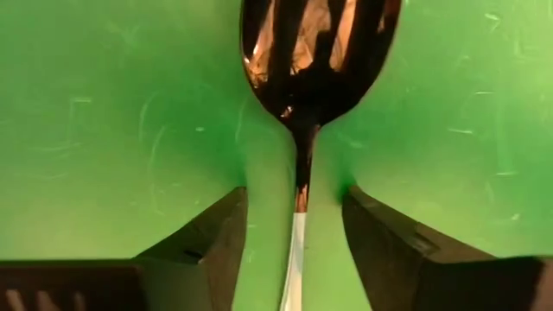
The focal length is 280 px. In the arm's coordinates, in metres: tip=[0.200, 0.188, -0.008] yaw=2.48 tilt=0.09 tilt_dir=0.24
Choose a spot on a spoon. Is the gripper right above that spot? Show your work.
Spoon: at (319, 52)
Where the gripper would land: (302, 203)
Gap right in the image ~ 0.002 m
Gap up in the image ~ 0.056 m
Image right, in the arm's axes = (cos(yaw), sin(yaw)) = (cos(2.48), sin(2.48)) = (-0.789, 0.614)
Image up, in the arm's axes = (-sin(yaw), cos(yaw)) = (-0.614, -0.789)
Move = gap right * image right + gap up * image up = 0.002 * (-0.789, 0.614) + 0.056 * (-0.614, -0.789) = (-0.036, -0.043) m
New position = tip + move = (0.200, 0.188) + (-0.036, -0.043) = (0.164, 0.145) m
Length of the move = sqrt((-0.036)**2 + (-0.043)**2) = 0.056 m
Lined up (within 0.02 m)? 0.056 >= 0.02, so no
